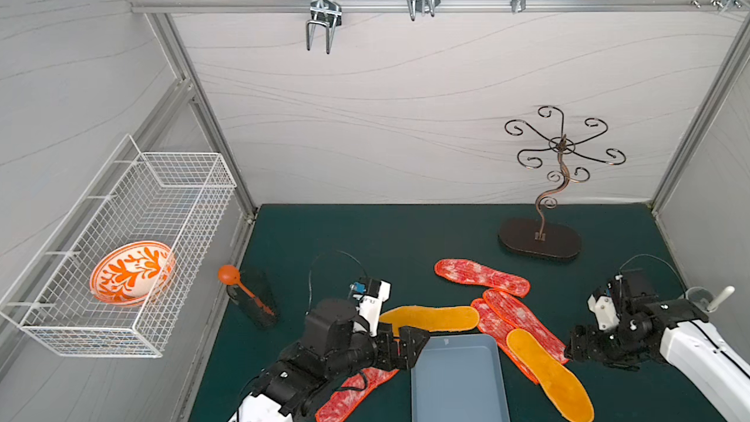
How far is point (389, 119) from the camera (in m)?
1.08
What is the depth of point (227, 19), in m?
0.88
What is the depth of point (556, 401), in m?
0.87
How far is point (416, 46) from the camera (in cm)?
92.2
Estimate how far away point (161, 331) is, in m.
0.61
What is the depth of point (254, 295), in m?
0.94
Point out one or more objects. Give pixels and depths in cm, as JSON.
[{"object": "white wire basket", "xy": [115, 280], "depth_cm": 65.8}, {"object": "bronze scroll jewelry stand", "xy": [530, 235], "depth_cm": 115.4}, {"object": "red insole top", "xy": [455, 270], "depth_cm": 109.2}, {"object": "red insole under", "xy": [488, 324], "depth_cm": 99.5}, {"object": "orange patterned bowl", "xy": [130, 273], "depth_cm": 67.5}, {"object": "aluminium top rail", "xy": [138, 1], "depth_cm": 79.0}]
